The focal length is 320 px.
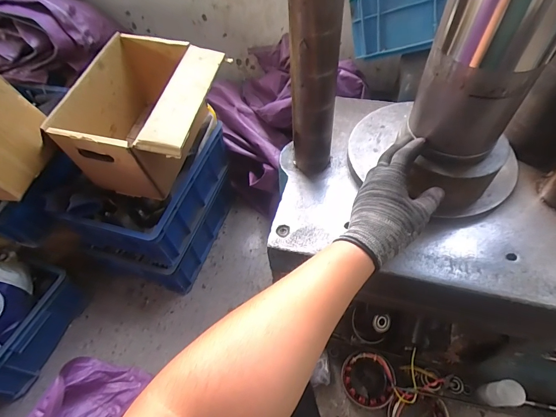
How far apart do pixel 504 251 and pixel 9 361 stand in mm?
1043

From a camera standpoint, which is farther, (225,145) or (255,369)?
(225,145)

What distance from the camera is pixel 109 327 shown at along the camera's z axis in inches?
34.63

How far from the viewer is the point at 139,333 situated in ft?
2.86

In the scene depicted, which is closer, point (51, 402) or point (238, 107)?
point (51, 402)

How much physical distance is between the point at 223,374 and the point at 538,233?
48.3cm

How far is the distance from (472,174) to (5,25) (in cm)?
108.4

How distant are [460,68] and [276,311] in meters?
0.32

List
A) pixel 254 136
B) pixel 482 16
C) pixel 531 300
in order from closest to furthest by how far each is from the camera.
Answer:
pixel 482 16
pixel 531 300
pixel 254 136

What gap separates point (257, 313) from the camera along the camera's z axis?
30.8 centimetres

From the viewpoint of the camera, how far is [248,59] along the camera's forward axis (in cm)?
107.9

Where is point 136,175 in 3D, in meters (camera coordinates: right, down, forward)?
(-0.297, -0.070, 0.672)

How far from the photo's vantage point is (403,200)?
0.38m

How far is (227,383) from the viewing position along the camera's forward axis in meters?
0.26

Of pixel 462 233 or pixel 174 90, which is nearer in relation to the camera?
pixel 462 233

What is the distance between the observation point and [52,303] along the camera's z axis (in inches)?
31.60

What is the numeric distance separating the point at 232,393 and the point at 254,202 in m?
0.80

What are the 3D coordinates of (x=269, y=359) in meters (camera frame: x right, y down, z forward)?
(-0.007, 0.131, 0.278)

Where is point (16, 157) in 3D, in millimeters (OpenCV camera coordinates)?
(-487, -95, 597)

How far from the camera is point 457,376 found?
72.4cm

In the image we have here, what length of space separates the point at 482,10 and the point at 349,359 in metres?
0.70

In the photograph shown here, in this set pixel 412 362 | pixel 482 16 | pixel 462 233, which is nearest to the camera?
pixel 482 16

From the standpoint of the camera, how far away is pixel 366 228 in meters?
0.38
